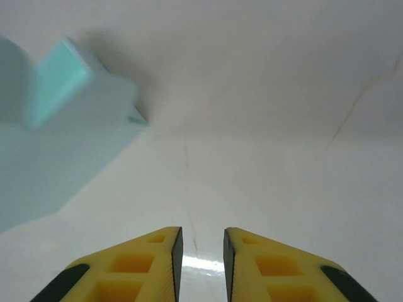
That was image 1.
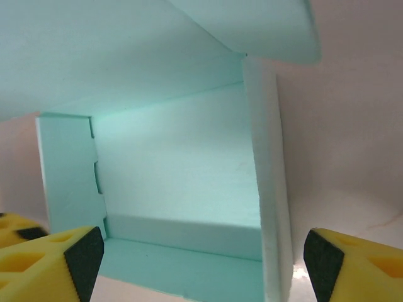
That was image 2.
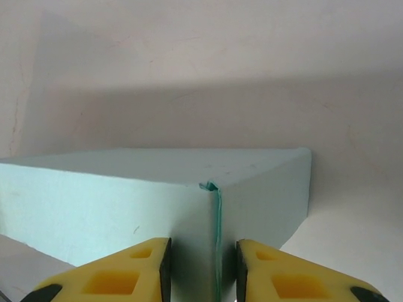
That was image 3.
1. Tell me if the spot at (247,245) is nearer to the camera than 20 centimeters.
Yes.
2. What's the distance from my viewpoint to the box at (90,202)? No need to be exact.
12 centimeters.
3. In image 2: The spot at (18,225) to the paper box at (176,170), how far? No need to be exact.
12 centimeters.
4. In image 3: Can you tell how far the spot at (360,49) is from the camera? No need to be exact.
16 centimeters.
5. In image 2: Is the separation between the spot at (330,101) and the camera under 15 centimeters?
Yes.
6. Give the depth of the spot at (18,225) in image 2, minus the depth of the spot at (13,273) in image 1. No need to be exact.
-11 centimeters.
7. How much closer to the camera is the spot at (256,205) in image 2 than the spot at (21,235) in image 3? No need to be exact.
2 centimeters.
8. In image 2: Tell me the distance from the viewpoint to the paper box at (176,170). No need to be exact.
16 centimeters.
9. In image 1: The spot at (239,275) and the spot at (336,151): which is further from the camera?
The spot at (336,151).
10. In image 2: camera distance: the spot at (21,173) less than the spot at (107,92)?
No.
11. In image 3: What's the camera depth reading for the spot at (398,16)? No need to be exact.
15 centimeters.
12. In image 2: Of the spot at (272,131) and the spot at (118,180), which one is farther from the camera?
The spot at (118,180).
